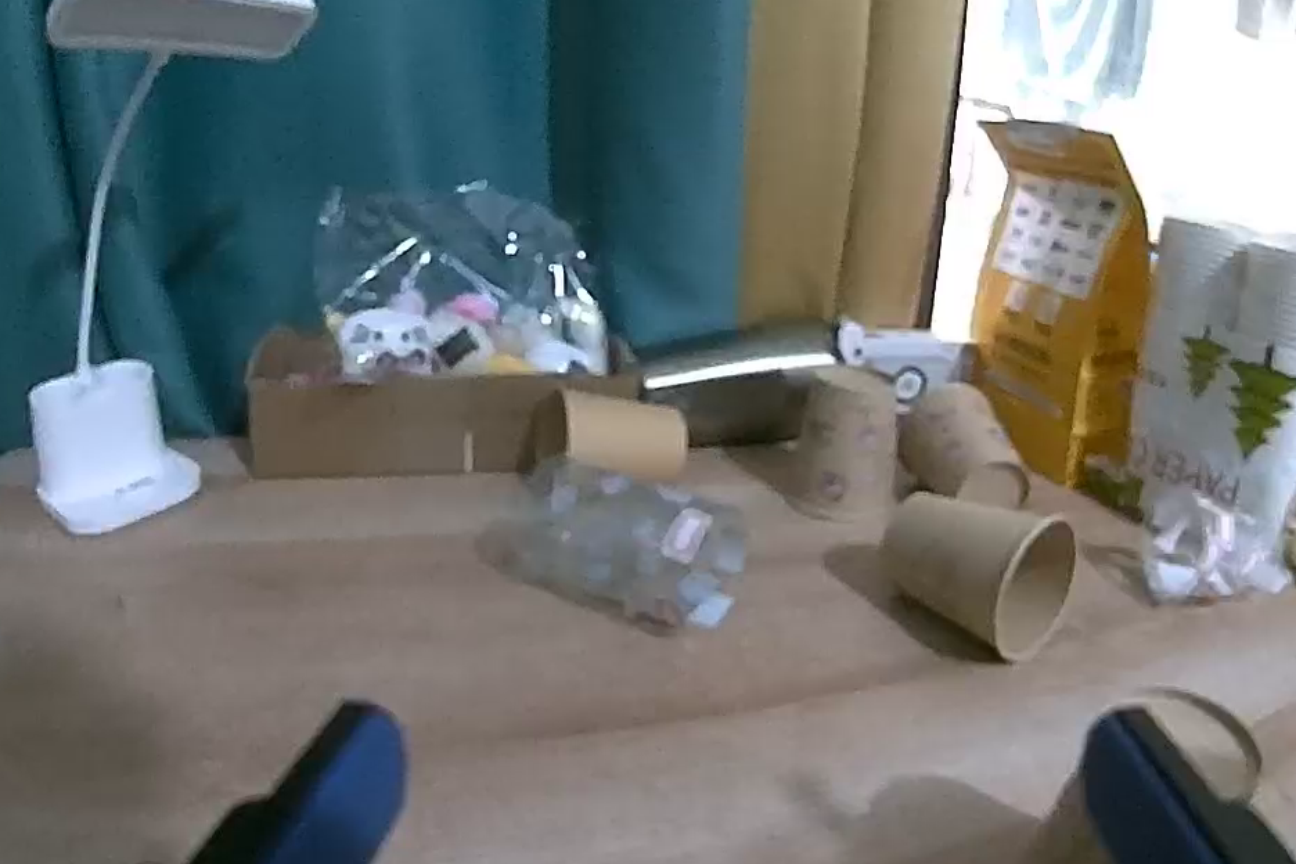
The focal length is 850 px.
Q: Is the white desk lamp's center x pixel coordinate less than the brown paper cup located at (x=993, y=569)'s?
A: Yes.
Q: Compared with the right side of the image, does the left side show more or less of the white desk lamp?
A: More.
